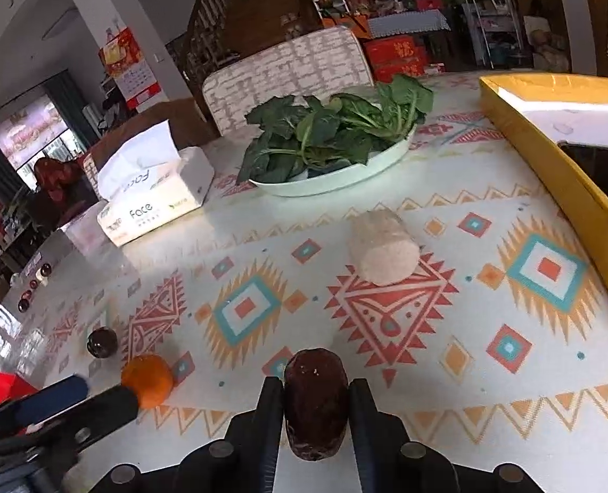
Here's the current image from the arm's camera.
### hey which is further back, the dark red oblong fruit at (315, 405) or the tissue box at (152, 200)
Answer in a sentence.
Out of the dark red oblong fruit at (315, 405) and the tissue box at (152, 200), the one further from the camera is the tissue box.

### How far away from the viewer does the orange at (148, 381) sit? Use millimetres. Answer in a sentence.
From the viewpoint of this photo, the orange at (148, 381) is 159 mm away.

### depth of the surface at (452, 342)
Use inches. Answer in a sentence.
From the viewpoint of this photo, the surface at (452, 342) is 5.4 in away.

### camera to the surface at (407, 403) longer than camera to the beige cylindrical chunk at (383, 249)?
No

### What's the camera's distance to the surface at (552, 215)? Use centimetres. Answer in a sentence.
The distance from the camera to the surface at (552, 215) is 16.8 cm.

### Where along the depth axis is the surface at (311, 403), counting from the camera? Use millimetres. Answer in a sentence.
Seen from the camera, the surface at (311, 403) lies at a depth of 102 mm.

